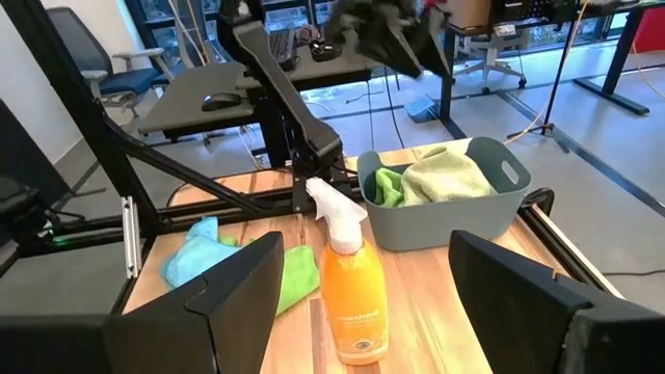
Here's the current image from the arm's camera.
**For the point at (601, 41) and the point at (529, 270), which is farther from the camera?
1: the point at (601, 41)
2: the point at (529, 270)**
1

**Say whether the point at (142, 272) sits closer to the lens than the point at (17, 147) does.
1: Yes
2: No**
1

**Which object has the greater depth, the point at (573, 36) or the point at (306, 207)?
1: the point at (306, 207)
2: the point at (573, 36)**
2

